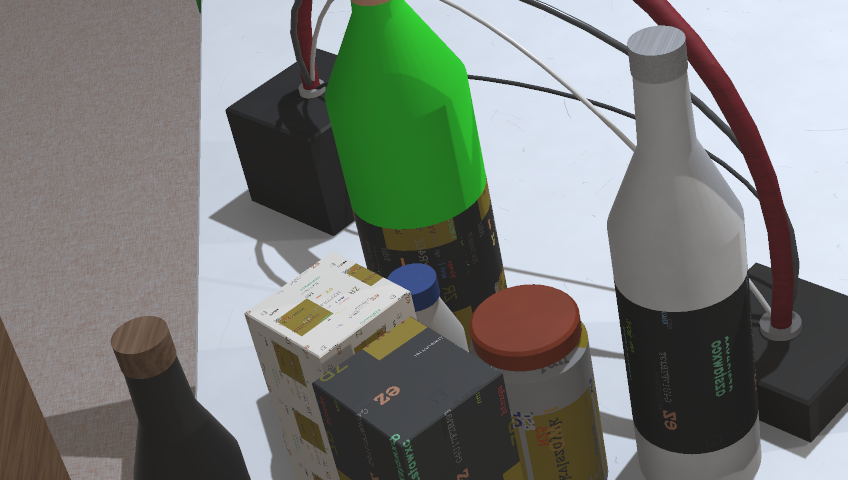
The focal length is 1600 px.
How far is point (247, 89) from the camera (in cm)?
147.2
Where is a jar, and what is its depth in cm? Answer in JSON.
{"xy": [544, 380], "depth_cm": 90.8}
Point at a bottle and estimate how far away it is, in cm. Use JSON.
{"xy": [682, 284], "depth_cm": 87.0}
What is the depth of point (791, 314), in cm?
101.4
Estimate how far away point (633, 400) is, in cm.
95.6
